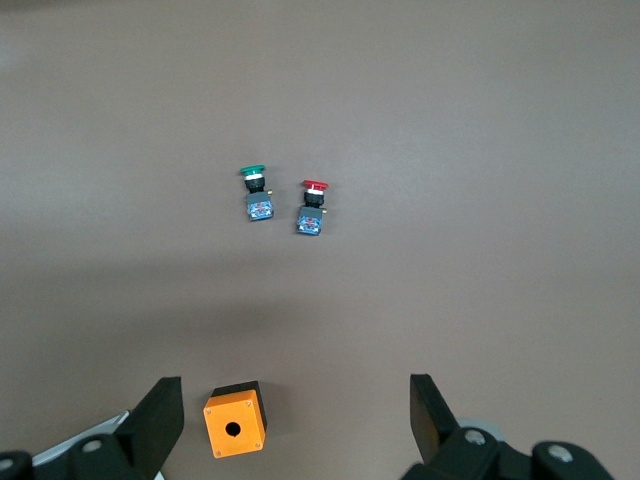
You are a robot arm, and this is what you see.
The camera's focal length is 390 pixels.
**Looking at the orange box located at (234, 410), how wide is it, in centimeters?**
Best guess: 8.2 cm.

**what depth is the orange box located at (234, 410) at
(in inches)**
21.7 in, roughly.

